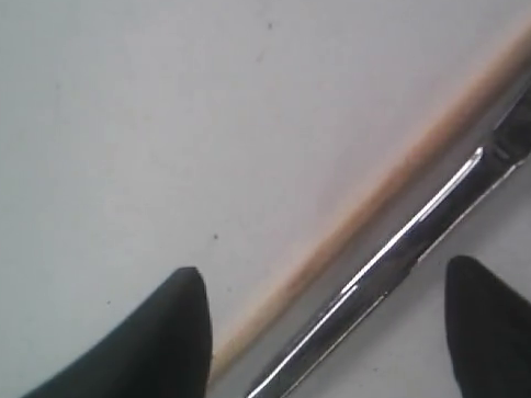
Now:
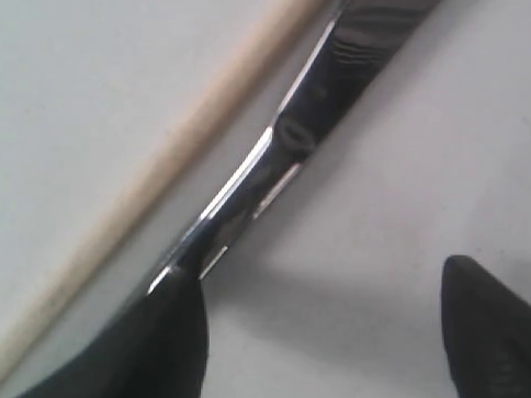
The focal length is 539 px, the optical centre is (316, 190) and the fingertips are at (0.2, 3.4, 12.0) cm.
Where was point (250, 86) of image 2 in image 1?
[462, 126]
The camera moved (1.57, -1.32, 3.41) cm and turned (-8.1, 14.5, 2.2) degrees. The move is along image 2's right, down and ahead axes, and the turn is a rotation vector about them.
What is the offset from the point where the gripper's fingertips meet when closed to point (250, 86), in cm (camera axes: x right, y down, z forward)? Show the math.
Same point in image 1: (462, 126)
Lens distortion: small
With the camera's turn undone = (462, 126) rotated by (8.1, -14.5, -2.2) degrees = (320, 47)
Disparity in x = 320 − 250 = 70 px
Pixels from centre = 320 − 316 = 4 px
Depth = (focal length × move right − pixels from centre × move ahead) / disparity = (539 × 1.57 − 4 × 3.41) / 70 = (846.23 − 13.64) / 70 = 832.59 / 70 = 11.9 cm
Right of the camera = (x − centre x) × depth / focal length = (250 − 316) × 11.9 / 539 = -1.5 cm
Down from the camera = (y − centre y) × depth / focal length = (86 − 190) × 11.9 / 539 = -2.3 cm
Offset = (right, down, depth) − fingertips = (-1.5, -2.3, 11.9) − (0.2, 3.4, 12.0) = (-1.7, -5.7, -0.1) cm
Between the fingers? no
